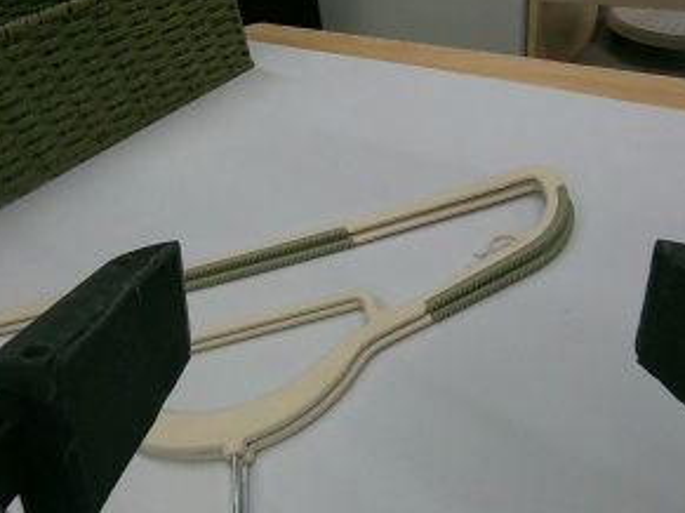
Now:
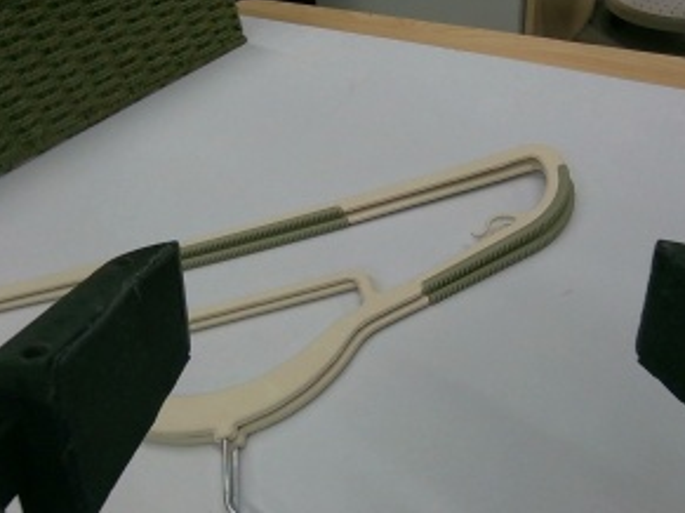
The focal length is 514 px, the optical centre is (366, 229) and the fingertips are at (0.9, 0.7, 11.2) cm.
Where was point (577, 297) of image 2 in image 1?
[577, 314]
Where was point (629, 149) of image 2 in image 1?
[627, 169]
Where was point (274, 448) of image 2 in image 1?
[283, 464]
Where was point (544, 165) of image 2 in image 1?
[544, 186]
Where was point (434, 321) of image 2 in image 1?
[437, 339]
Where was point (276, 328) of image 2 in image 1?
[283, 347]
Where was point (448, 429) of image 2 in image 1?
[452, 444]
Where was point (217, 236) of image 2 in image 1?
[224, 257]
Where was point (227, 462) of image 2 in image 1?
[237, 478]
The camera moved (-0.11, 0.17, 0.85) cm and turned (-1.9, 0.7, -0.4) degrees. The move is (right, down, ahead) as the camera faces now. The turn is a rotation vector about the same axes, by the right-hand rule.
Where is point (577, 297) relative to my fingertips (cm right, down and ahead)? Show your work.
In image 1: (577, 314)
Lens distortion: small
Without the rotation = (577, 314) rotated by (1.9, -0.7, 0.4) degrees = (568, 298)
Parallax in x = 568 − 577 = -9 px, too small to triangulate
Depth by eye ≈ 24.3 cm
Right of the camera = (x − centre x) × depth / focal length = (577 − 366) × 24.3 / 514 = 10.0 cm
Down from the camera = (y − centre y) × depth / focal length = (297 − 229) × 24.3 / 514 = 3.2 cm
From the fingertips = (right, down, depth) − fingertips = (10.0, 3.2, 24.3) − (0.9, 0.7, 11.2) = (9.1, 2.5, 13.1) cm
If I closed now, would that point be between the fingertips? no
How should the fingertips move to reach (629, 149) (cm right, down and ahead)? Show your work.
In image 1: (627, 169)
Lens distortion: small
Without the rotation = (627, 169) rotated by (1.9, -0.7, 0.4) degrees = (621, 154)
Parallax in x = 621 − 629 = -8 px, too small to triangulate
Depth by eye ≈ 32.1 cm
Right of the camera ≈ 16.6 cm
Down from the camera ≈ -5.1 cm
From the fingertips = (right, down, depth) − fingertips = (16.6, -5.1, 32.1) − (0.9, 0.7, 11.2) = (15.7, -5.8, 20.9) cm
If I closed now, would that point be between the fingertips? no
